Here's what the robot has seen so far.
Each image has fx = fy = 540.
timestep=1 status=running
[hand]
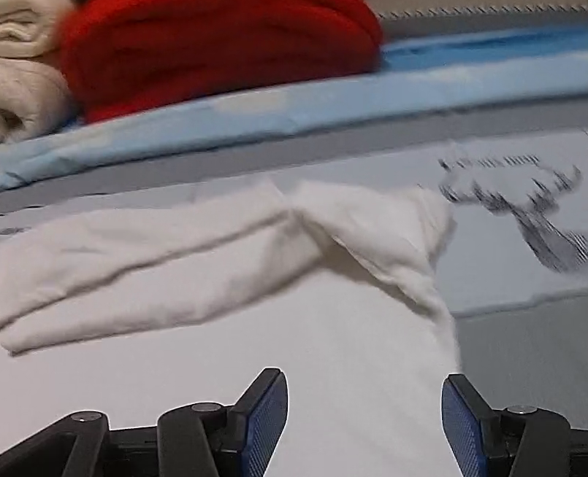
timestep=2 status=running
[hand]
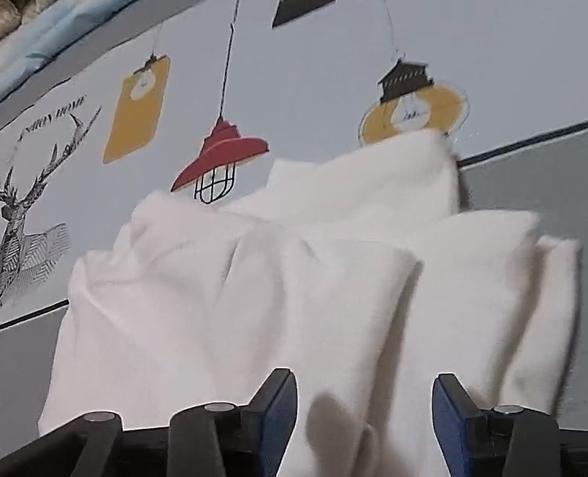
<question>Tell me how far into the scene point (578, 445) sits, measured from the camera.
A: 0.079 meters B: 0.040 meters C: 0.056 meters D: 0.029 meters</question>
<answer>A</answer>
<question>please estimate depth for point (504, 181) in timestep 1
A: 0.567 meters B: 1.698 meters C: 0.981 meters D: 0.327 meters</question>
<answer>A</answer>
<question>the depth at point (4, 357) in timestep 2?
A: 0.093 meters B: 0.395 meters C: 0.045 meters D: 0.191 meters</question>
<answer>B</answer>
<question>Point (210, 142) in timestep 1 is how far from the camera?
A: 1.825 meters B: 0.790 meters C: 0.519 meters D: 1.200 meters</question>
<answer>B</answer>
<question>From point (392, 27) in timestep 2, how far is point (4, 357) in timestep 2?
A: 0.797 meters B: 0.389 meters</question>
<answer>B</answer>
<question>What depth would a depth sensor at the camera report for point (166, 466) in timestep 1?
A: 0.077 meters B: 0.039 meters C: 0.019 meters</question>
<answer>A</answer>
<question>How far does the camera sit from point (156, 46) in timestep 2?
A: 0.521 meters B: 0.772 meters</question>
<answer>A</answer>
